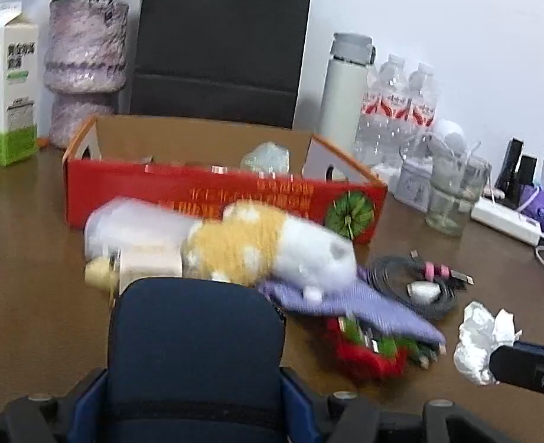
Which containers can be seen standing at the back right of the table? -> Clear plastic bottles, a pale flask and a glass container
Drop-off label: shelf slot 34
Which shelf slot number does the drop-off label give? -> Slot 34
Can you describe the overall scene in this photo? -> A cluttered brown table holds a red-sided open box, a yellow and white plush toy, a purplish-blue cloth and a coiled dark cable. Clear bottles, a pale flask and a glass container stand towards the back right. A dark, rounded object, probably part of the gripper, fills the bottom of the view.
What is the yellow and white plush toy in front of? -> The plush toy is in front of the open box with red sides.
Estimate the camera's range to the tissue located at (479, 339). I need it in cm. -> The tissue located at (479, 339) sits about 21.0 centimetres away.
